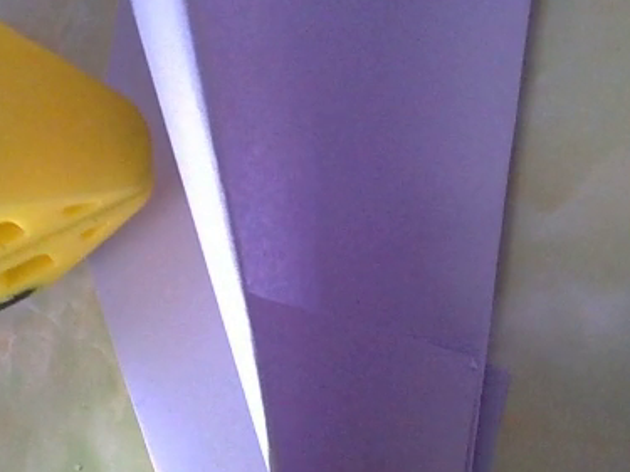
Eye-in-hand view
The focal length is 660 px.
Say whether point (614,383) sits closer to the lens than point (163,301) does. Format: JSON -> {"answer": true}
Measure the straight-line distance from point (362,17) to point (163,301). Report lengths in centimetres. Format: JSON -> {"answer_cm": 6.2}
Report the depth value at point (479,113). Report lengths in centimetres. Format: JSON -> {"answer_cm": 8.7}
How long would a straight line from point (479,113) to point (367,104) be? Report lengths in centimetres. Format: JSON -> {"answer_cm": 1.7}
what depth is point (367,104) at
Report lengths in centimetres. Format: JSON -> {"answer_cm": 9.7}
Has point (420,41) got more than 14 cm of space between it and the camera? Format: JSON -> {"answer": false}
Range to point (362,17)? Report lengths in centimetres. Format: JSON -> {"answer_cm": 9.9}
